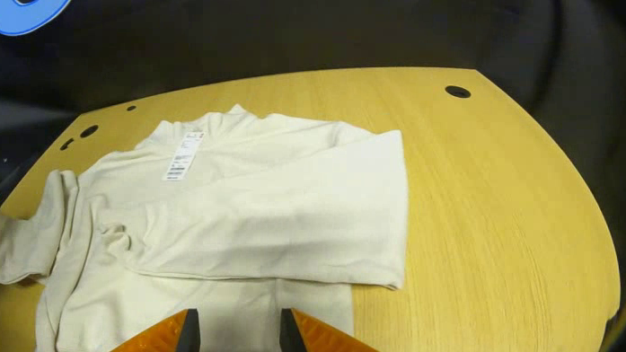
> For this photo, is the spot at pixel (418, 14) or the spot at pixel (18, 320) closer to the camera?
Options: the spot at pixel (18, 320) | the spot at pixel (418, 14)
the spot at pixel (18, 320)
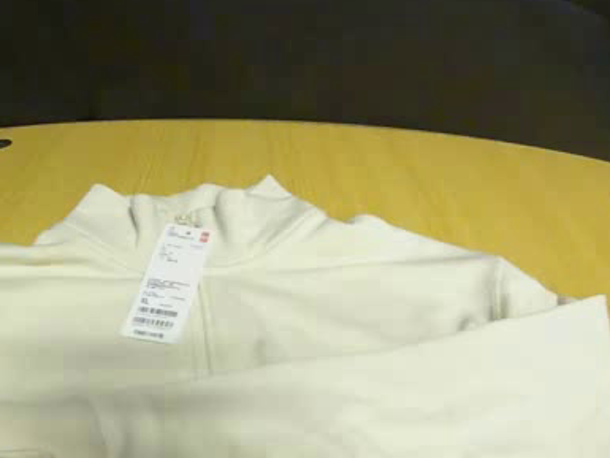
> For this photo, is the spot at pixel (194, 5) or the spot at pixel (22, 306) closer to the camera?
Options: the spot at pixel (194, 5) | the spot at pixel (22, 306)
the spot at pixel (22, 306)
